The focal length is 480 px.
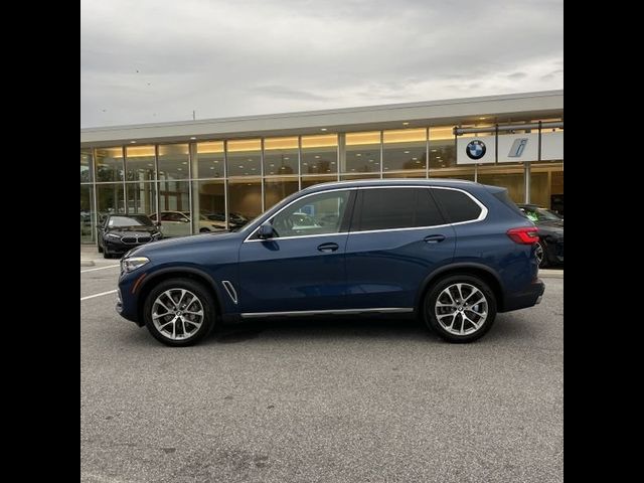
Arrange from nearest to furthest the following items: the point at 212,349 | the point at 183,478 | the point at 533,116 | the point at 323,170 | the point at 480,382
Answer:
the point at 183,478 < the point at 480,382 < the point at 212,349 < the point at 533,116 < the point at 323,170

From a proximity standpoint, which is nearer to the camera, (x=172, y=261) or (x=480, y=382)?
(x=480, y=382)

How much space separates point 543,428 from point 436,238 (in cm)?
237

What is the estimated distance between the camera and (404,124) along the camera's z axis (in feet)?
57.5

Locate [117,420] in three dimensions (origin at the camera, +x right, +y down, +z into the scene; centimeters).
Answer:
(-148, 129, 348)

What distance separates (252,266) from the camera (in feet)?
16.9

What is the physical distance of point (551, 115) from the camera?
1611cm

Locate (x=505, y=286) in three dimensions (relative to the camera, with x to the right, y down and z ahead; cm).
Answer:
(196, 48, 515)

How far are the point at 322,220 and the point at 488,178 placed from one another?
13.9m

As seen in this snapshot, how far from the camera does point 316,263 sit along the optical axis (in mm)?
5145

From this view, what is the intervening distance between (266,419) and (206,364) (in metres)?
1.41

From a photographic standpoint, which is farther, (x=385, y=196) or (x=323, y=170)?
(x=323, y=170)

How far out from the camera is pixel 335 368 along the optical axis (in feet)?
14.6

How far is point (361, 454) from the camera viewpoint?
292cm

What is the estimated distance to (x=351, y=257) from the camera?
16.9 feet

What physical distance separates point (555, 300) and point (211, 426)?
613cm

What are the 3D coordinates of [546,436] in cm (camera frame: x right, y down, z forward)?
(145, 125, 311)

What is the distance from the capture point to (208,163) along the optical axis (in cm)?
2097

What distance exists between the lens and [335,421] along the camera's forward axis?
3.37 m

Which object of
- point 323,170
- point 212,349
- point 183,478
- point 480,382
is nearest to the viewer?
point 183,478

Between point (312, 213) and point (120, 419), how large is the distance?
282 cm

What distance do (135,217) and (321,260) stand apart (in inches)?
524

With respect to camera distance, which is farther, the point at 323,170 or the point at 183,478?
the point at 323,170
